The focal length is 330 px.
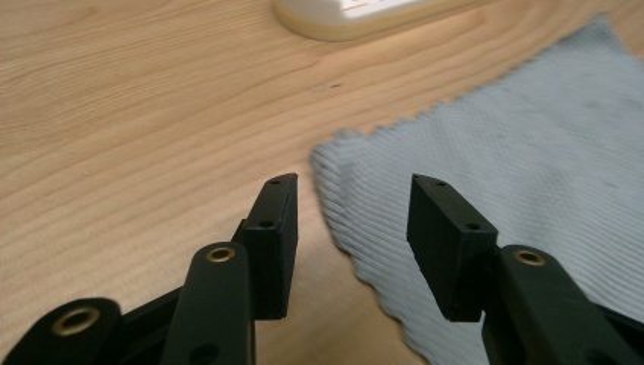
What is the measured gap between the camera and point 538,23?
0.752 feet

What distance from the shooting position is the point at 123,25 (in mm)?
182

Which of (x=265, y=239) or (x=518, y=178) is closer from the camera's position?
(x=265, y=239)

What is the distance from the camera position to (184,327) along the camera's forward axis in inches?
1.94

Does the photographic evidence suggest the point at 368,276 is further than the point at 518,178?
No

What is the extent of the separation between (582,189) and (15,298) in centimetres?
22.2

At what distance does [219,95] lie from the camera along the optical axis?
0.160 meters

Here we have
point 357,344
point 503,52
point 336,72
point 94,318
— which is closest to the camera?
point 94,318

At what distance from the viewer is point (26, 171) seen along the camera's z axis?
0.417 ft

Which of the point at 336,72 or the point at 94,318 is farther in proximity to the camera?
the point at 336,72

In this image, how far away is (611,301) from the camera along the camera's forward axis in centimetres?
12.1

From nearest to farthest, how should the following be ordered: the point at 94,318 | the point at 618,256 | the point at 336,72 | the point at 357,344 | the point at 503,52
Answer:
the point at 94,318, the point at 357,344, the point at 618,256, the point at 336,72, the point at 503,52

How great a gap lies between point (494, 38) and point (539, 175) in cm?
10.9

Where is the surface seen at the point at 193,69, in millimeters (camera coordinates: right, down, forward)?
(-66, -58, 168)

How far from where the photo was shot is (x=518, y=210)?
13.9cm

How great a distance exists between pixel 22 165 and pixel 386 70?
172 millimetres

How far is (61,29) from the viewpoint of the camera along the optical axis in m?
0.174

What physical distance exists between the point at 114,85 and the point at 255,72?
67 mm

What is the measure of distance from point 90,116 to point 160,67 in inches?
1.63

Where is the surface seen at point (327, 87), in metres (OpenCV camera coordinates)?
(0.003, -0.049, 0.170)

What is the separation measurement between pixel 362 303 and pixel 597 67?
212 millimetres

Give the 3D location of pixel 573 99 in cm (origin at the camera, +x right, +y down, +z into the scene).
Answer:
(14.1, -4.7, 18.4)

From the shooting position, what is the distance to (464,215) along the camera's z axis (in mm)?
76
